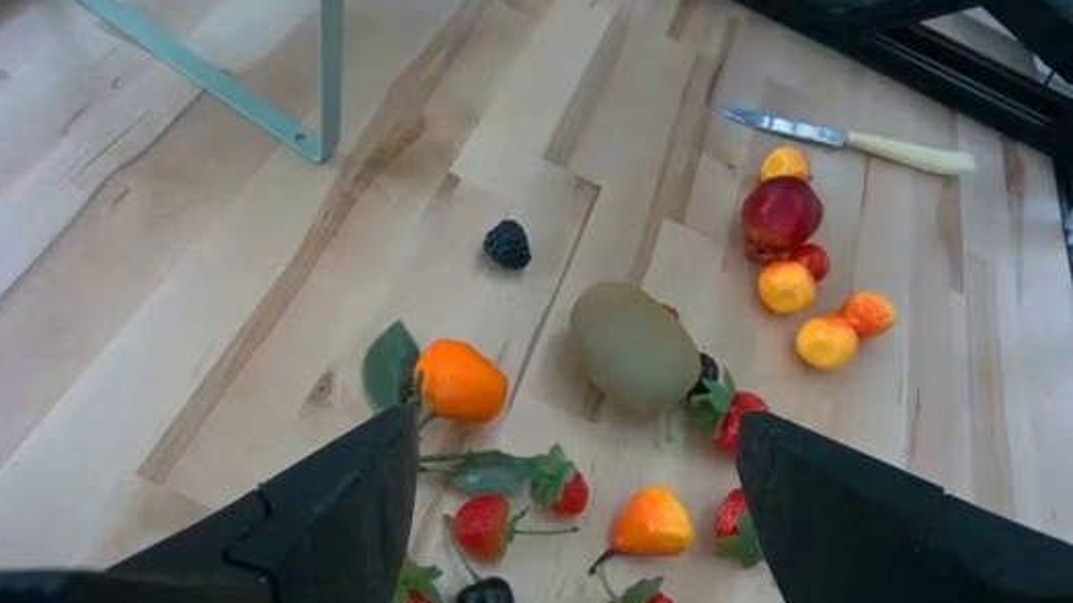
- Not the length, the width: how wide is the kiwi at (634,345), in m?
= 0.072
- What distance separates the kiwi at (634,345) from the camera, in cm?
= 31.9
